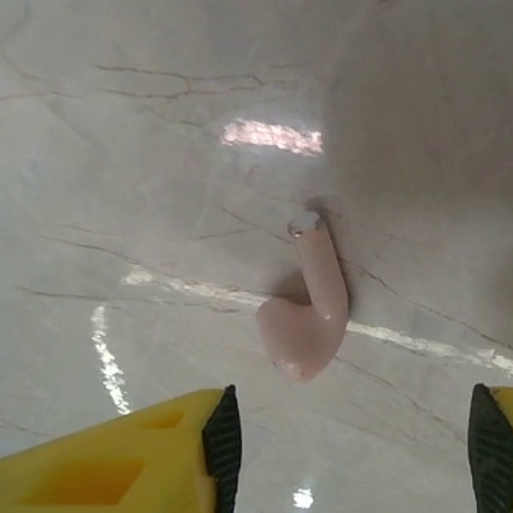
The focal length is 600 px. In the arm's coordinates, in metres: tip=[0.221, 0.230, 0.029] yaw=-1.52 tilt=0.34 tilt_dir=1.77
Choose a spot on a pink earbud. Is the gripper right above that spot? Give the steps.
Pink earbud: at (306, 323)
Going straight down, the gripper lands at: (387, 336)
Gap right in the picture: about -0.014 m
Gap up in the picture: about 0.004 m
Picture right, in the arm's axes = (cos(yaw), sin(yaw)) = (cos(-1.52), sin(-1.52)) = (0.051, -0.999)
Picture up, in the arm's axes = (-sin(yaw), cos(yaw)) = (0.999, 0.051)
Move = gap right * picture right + gap up * picture up = -0.014 * (0.051, -0.999) + 0.004 * (0.999, 0.051) = (0.003, 0.014) m
Target = tip + move = (0.221, 0.230) + (0.003, 0.014) = (0.224, 0.244) m
Distance to move = sqrt(0.003^2 + 0.014^2) = 0.014 m
Lined up (within 0.02 m)? 0.014 < 0.02, so yes
